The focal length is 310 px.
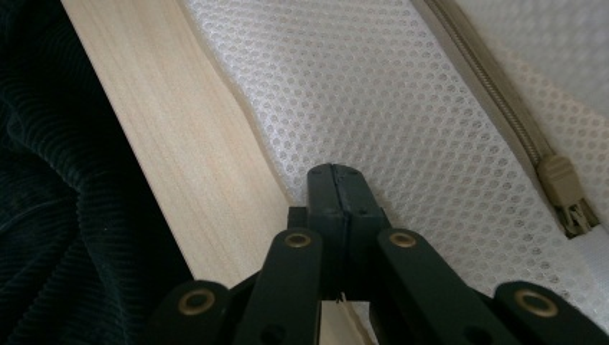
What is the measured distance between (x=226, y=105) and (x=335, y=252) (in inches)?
2.91

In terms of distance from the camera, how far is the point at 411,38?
4.52 inches

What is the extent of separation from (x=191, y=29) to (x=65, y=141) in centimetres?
6.8

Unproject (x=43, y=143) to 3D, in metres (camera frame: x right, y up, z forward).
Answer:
(-0.105, 0.012, 0.125)

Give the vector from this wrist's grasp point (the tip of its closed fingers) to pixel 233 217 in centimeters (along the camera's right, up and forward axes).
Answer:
(-3.5, -1.0, 0.2)

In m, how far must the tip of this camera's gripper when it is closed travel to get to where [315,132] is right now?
0.021

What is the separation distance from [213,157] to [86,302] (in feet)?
0.345

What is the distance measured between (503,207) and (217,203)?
0.327 ft

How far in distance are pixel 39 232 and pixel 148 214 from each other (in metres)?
0.081

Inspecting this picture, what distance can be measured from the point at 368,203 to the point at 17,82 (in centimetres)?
15.5

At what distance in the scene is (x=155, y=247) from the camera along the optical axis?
125mm

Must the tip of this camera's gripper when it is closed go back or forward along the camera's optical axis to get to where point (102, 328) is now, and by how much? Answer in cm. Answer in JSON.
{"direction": "forward", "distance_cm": 3.1}

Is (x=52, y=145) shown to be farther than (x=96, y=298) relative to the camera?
No

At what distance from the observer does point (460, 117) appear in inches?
4.29

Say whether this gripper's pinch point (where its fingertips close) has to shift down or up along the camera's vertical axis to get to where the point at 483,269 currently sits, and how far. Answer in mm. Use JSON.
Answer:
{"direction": "down", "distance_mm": 26}

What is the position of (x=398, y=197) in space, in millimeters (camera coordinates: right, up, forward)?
(33, -9, 109)

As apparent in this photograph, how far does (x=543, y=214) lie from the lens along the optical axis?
10.2cm

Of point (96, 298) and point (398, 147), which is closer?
point (398, 147)

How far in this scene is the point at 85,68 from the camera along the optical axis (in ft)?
0.496

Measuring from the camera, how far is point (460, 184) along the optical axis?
0.107m

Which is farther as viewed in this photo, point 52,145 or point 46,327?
point 46,327

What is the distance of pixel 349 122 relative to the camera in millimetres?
113

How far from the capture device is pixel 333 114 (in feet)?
0.375

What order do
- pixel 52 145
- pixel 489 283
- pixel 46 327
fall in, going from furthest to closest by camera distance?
pixel 46 327, pixel 52 145, pixel 489 283

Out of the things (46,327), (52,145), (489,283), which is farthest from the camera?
(46,327)

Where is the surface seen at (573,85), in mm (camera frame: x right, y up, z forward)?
(95, 30, 109)

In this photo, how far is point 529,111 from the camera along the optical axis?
0.107m
